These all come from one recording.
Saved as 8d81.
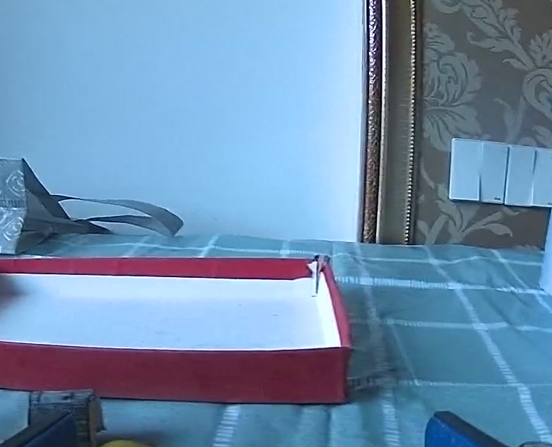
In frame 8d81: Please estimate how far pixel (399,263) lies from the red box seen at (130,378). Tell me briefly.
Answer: It comes to 39.4 centimetres.
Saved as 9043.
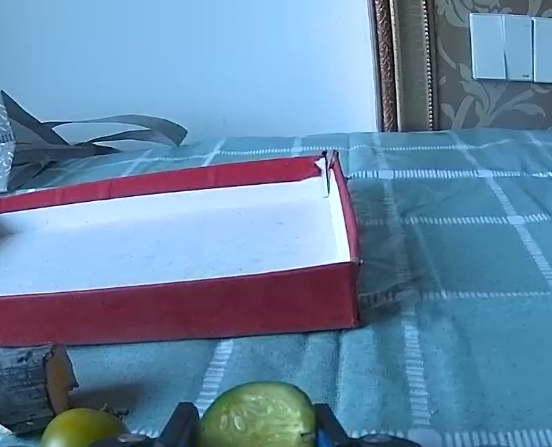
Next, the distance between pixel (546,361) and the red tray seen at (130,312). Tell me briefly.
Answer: Roughly 19.4 centimetres.
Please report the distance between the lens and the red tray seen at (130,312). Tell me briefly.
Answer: About 24.2 centimetres.
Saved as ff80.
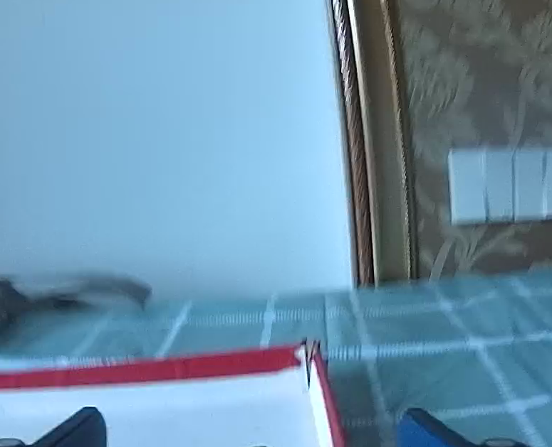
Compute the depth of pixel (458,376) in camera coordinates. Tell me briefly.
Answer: It's about 35.7 centimetres away.
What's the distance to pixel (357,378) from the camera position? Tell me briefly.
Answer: About 37.7 centimetres from the camera.
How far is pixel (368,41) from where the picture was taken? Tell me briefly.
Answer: I'd estimate 61.2 centimetres.
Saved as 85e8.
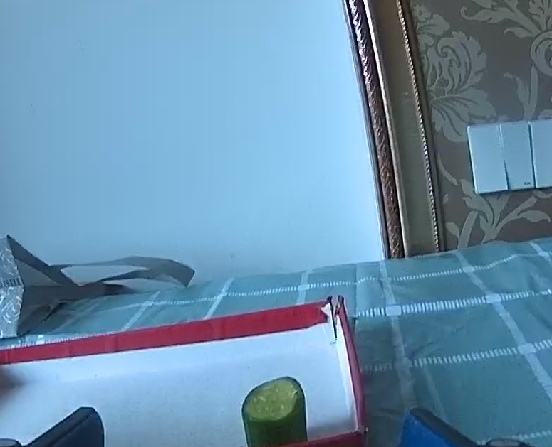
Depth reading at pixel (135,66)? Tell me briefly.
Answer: The camera is 77.7 centimetres from pixel (135,66).
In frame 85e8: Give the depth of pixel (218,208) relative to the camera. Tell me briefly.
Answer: 79.7 centimetres or so.
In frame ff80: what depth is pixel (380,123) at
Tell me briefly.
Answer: It's 62.6 centimetres away.
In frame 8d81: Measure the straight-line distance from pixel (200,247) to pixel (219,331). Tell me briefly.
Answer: My estimate is 26.7 centimetres.
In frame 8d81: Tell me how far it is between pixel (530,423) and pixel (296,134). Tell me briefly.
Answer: Straight line: 62.5 centimetres.
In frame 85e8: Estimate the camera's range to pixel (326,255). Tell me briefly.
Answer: Its depth is about 78.7 centimetres.
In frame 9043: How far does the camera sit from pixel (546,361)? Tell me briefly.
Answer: Close to 21.0 centimetres.
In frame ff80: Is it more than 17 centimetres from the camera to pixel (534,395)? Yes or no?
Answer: yes
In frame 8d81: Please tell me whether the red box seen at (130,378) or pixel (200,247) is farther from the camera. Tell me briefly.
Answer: That would be pixel (200,247).
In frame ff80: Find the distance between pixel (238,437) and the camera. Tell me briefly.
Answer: Estimated at 30.5 centimetres.
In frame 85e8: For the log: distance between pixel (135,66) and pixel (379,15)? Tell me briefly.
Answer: Around 37.4 centimetres, point to point.
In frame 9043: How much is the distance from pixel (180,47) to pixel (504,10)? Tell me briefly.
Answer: Approximately 46.5 centimetres.
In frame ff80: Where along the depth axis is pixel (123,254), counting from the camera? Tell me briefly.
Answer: Looks like 75.7 centimetres.
